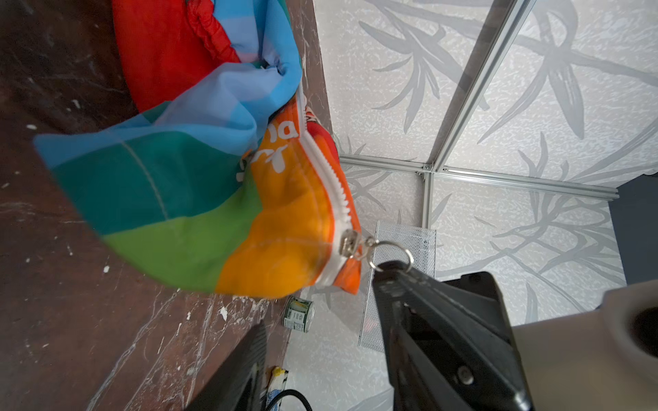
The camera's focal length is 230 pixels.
(1) Does the camera see the surface at [457, 214] at a greater distance than the surface at [159, 355]? (Y/N)
Solution: Y
(2) Is the surface at [402, 128] further away from the camera than the surface at [487, 96]? (Y/N)
Solution: Y
(3) Is the surface at [377, 133] nearer to the point the photo was taken from than the surface at [544, 340]? (Y/N)
Solution: N
